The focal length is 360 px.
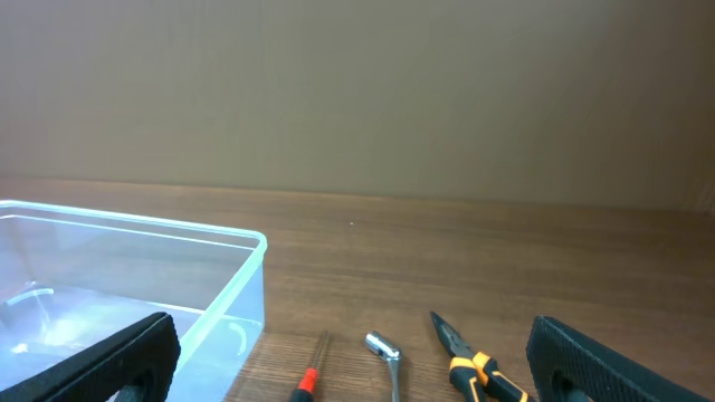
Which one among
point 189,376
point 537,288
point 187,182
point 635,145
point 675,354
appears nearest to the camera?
point 189,376

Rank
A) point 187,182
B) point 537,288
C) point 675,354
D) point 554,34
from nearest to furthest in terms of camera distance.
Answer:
point 675,354
point 537,288
point 554,34
point 187,182

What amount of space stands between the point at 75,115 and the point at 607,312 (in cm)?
85.0

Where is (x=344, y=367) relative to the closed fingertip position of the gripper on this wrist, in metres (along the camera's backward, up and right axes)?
(-0.216, -0.110, -0.008)

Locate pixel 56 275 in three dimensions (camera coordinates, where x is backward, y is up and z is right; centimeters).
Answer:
(-39.2, -8.3, -32.6)

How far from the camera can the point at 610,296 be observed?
15.77 inches

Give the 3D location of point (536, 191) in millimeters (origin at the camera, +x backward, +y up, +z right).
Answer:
(-616, 14, 312)

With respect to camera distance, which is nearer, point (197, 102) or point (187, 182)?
point (197, 102)

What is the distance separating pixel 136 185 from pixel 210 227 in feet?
1.43

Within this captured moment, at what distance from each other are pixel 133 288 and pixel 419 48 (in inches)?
18.97

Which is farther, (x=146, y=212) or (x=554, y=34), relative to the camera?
(x=146, y=212)

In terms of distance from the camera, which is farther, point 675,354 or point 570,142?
point 570,142

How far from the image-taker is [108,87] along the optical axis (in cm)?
60.9

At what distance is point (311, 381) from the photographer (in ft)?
0.93

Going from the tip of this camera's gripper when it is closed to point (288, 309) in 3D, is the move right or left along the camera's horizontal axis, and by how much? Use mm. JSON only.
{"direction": "left", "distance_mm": 67}

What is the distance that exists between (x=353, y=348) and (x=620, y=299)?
0.30 m

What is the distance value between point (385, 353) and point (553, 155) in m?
0.45

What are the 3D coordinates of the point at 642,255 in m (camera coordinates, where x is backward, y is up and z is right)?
(-0.478, -0.074, 0.385)

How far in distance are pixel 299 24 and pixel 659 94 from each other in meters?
0.54

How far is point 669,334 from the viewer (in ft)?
1.15

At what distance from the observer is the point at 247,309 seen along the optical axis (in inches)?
11.54

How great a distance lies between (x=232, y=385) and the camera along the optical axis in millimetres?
294

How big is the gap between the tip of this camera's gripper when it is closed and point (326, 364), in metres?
0.25

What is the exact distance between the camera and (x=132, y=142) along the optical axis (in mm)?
651

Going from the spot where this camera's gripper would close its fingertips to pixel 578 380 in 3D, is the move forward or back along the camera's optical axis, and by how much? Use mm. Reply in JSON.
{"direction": "back", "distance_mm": 20}

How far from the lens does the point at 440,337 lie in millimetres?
331

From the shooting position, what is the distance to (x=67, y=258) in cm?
37.7
